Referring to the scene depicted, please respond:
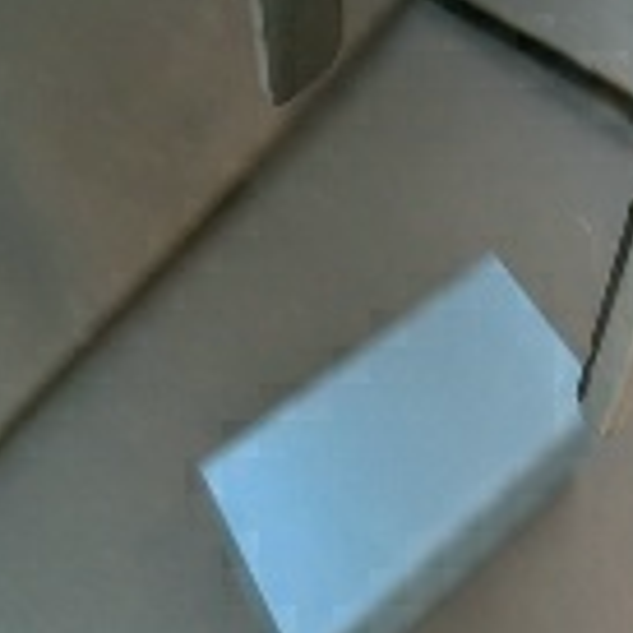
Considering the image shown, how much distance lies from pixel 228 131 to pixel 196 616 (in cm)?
13.2

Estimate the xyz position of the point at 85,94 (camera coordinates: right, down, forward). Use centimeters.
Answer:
(-7.3, -5.3, 24.0)

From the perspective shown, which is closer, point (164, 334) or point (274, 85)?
point (274, 85)

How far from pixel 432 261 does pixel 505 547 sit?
0.086 m

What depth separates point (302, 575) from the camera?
0.567 feet

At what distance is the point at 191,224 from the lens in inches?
10.27

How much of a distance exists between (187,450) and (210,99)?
0.321ft

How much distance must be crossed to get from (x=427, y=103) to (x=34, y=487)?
0.605ft

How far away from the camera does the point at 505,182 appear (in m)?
0.279

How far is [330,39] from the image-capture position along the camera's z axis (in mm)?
169

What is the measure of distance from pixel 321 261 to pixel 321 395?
0.071 metres

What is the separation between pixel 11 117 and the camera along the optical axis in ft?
0.746

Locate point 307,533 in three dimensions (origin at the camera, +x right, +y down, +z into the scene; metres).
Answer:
(-0.002, 0.040, 0.178)

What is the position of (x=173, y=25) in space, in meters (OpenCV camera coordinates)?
(-0.049, -0.075, 0.258)

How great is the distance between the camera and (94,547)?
212 mm

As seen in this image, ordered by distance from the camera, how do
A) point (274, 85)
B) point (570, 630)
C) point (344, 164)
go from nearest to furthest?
point (274, 85) → point (570, 630) → point (344, 164)

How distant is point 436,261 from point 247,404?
3.13 inches

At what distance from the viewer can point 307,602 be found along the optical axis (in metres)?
0.170

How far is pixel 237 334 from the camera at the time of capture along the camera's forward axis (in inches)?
9.71

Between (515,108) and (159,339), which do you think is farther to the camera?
(515,108)

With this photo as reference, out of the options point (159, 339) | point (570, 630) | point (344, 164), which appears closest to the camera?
point (570, 630)

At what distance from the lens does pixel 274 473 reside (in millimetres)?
187

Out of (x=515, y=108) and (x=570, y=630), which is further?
(x=515, y=108)
